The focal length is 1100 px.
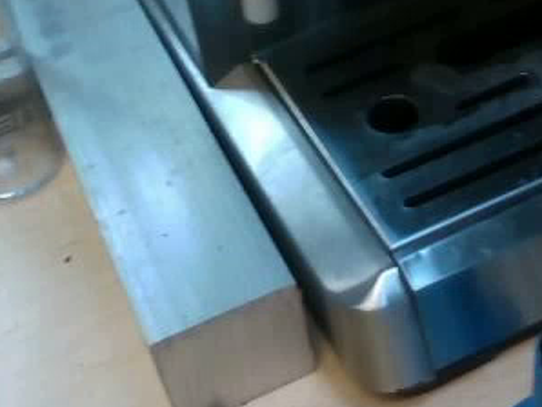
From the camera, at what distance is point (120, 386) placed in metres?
0.40

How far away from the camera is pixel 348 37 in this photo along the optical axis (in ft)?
1.37

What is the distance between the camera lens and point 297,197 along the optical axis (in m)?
0.37

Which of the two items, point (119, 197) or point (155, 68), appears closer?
point (119, 197)

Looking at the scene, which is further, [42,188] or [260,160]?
[42,188]

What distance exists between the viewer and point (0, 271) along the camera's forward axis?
17.54 inches

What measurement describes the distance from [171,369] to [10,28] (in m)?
0.16

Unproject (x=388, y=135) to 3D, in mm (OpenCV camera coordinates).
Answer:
(41, -24, 380)

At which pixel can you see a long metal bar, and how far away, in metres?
[148,171], 0.397 metres

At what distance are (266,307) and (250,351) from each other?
0.066 feet

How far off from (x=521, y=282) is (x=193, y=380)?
0.366ft

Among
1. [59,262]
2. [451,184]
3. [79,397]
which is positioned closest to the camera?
[451,184]

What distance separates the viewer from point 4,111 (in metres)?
0.44

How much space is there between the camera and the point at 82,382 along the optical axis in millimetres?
403

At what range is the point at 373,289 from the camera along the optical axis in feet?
1.12

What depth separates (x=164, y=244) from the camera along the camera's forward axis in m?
0.37

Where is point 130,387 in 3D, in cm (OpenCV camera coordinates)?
(-5.0, 6.6, 39.8)

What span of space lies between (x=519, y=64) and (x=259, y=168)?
10.1cm
